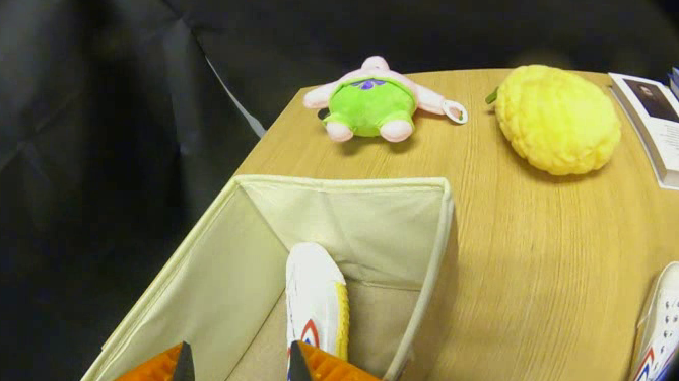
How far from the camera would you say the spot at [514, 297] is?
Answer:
0.288m
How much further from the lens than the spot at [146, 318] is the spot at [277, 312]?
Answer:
0.162m
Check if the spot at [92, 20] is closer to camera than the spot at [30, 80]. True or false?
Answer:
False
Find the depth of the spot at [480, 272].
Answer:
0.325m
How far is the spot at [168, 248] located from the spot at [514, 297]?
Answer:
0.927m
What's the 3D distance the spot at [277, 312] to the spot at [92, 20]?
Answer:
0.982m
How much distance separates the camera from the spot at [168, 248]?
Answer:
0.896m
